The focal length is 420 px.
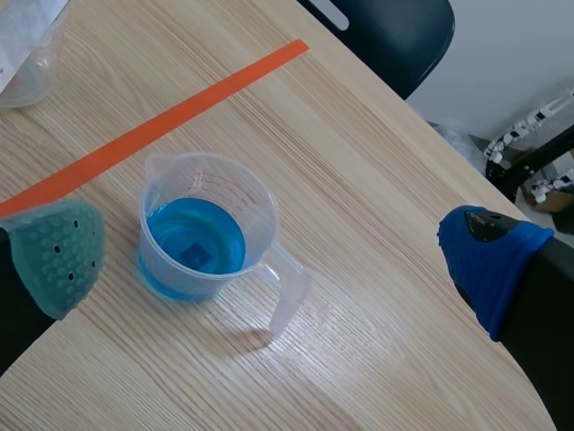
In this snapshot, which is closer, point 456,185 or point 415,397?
point 415,397

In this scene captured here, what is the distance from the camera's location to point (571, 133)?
1580 mm

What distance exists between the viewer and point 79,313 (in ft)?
0.984

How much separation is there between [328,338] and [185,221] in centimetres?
16.1

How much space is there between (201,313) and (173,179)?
0.357ft

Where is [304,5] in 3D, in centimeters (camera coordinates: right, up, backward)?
(3.2, 37.9, -74.1)

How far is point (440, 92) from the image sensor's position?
5.129 ft

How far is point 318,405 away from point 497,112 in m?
1.679

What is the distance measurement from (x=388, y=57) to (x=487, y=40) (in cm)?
90.8

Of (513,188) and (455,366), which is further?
(513,188)

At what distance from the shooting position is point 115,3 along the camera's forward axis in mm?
444

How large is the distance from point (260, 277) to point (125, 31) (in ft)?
0.952

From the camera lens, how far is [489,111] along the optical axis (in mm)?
1665

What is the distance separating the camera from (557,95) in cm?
156.1

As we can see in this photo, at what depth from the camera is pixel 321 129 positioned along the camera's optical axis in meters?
0.486

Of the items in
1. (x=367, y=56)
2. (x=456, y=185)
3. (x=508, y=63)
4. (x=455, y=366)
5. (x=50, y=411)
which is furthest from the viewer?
(x=508, y=63)

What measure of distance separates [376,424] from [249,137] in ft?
0.971

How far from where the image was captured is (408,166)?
52.3cm

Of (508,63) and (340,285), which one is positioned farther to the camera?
(508,63)

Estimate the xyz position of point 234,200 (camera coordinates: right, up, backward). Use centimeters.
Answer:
(-4.1, 1.2, -32.8)

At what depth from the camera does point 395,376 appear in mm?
380

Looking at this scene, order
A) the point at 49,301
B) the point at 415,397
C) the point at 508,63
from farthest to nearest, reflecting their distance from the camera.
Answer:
the point at 508,63
the point at 415,397
the point at 49,301

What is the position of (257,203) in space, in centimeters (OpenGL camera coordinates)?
(-2.2, 0.9, -31.5)
